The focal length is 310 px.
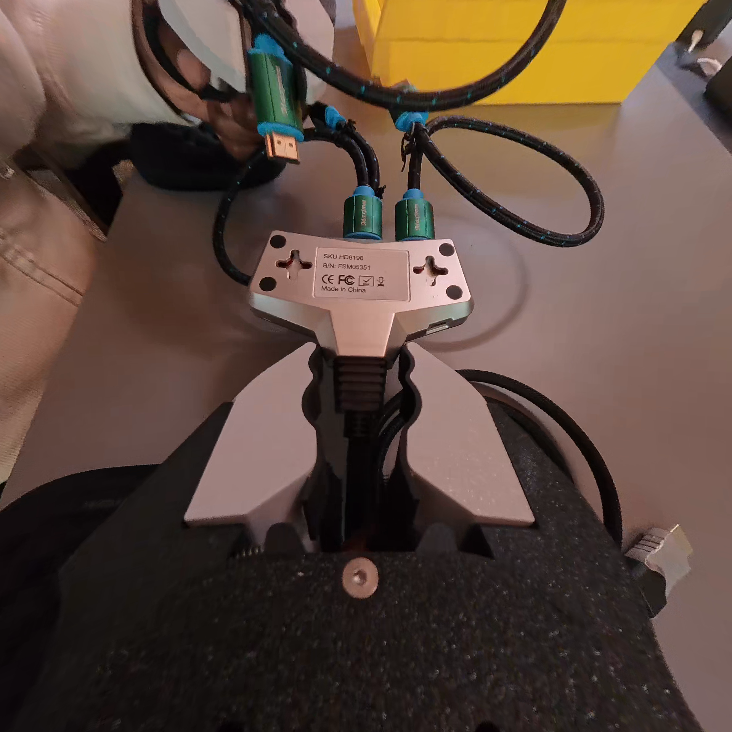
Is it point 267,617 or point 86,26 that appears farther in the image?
point 86,26

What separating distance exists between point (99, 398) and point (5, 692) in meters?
0.120

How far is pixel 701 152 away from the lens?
30.8 cm

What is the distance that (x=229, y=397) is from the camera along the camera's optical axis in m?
0.180

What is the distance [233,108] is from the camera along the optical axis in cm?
18.4

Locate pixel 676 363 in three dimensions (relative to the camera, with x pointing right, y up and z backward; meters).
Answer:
(0.207, 0.002, -0.205)

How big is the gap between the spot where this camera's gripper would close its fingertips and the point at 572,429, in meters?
0.129

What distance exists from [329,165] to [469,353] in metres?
0.209

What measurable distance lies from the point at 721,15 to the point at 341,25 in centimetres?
46.9

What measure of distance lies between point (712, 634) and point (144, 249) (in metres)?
0.392

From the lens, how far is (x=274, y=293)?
0.443ft

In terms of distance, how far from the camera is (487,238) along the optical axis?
0.802 feet

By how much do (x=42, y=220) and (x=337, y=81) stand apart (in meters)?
0.226

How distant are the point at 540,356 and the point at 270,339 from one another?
177 mm

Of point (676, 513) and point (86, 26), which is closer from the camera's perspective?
point (676, 513)

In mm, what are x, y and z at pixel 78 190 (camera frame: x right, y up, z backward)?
(-265, 162, -283)

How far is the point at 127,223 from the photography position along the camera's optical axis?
0.231 metres

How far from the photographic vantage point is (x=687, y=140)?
315 mm

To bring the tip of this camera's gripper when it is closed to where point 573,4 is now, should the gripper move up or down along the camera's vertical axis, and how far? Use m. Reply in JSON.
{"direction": "up", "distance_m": 0.292}

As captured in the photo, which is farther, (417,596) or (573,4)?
(573,4)

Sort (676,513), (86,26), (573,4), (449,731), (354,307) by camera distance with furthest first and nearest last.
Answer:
(573,4)
(86,26)
(676,513)
(354,307)
(449,731)

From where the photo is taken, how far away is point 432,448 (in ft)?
0.257

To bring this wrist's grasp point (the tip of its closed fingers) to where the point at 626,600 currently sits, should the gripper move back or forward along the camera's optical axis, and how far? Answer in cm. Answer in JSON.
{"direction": "back", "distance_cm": 9.3}

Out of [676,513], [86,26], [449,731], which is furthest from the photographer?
[86,26]

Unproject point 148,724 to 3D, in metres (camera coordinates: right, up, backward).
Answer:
(-0.026, -0.043, -0.037)

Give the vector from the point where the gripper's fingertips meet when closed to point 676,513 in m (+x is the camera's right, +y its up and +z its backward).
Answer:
(0.169, -0.088, -0.021)

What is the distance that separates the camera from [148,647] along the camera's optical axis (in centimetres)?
4.2
